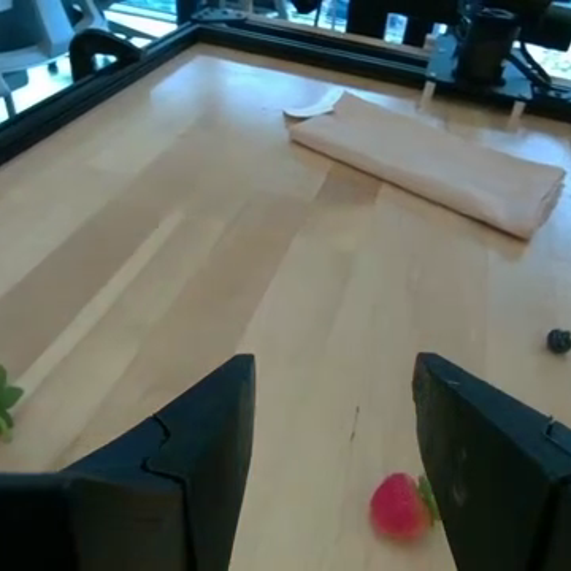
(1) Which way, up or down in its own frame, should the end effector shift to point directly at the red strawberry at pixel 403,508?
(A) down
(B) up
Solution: (A)
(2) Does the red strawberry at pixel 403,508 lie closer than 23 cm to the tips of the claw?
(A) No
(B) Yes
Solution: (B)
